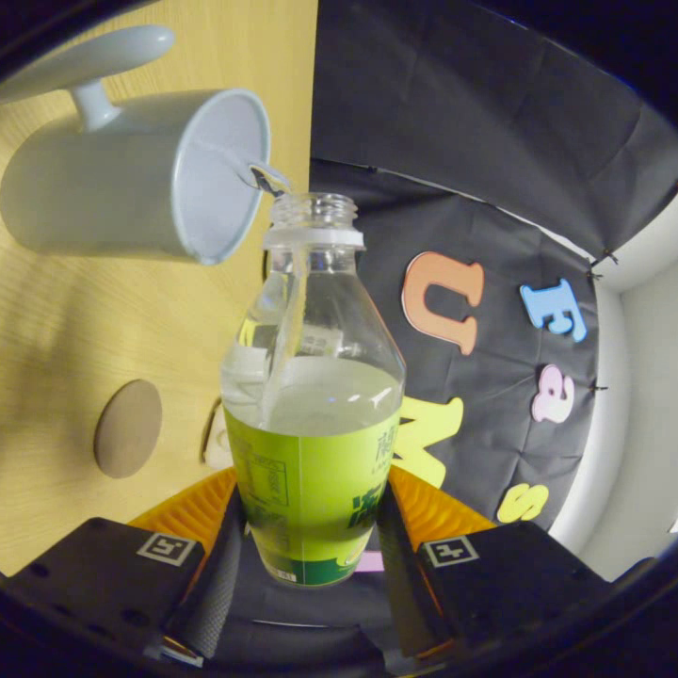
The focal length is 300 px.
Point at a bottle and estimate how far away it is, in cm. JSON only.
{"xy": [314, 363], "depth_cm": 8.2}
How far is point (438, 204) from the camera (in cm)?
86.4
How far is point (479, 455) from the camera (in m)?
0.786
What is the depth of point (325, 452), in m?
0.080
